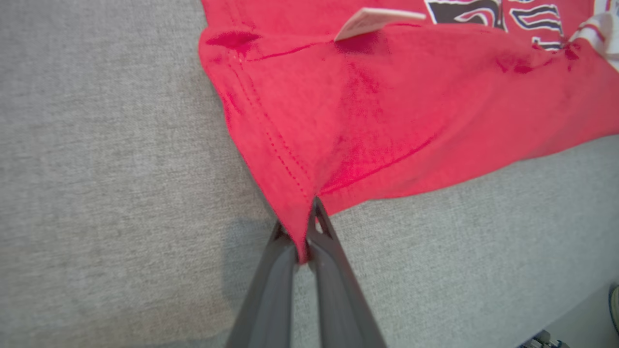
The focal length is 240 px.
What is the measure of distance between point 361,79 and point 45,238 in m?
0.15

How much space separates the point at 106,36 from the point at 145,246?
0.10 meters

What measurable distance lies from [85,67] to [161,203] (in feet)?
0.23

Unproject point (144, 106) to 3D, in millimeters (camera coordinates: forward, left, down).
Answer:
(103, 72, -35)

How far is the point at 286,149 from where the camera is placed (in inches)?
4.06

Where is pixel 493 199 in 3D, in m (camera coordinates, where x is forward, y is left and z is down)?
(0.148, -0.118, 0.010)

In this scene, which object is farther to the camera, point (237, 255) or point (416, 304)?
point (416, 304)

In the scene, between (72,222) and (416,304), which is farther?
(416,304)

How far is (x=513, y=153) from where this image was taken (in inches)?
5.85

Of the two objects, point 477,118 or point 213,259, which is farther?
point 477,118

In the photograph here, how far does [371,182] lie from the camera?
122mm

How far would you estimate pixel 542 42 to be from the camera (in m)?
0.17

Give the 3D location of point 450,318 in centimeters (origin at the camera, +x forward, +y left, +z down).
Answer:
(13.2, -8.1, 7.7)

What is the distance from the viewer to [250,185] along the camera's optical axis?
11.0cm

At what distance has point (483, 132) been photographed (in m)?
0.14

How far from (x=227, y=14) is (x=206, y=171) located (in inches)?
3.16

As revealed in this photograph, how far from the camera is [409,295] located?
12.6 centimetres

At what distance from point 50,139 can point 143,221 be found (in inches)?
2.00

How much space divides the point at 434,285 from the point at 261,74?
0.14 meters

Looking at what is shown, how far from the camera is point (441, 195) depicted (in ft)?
0.45

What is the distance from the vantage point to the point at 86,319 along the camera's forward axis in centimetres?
8.9
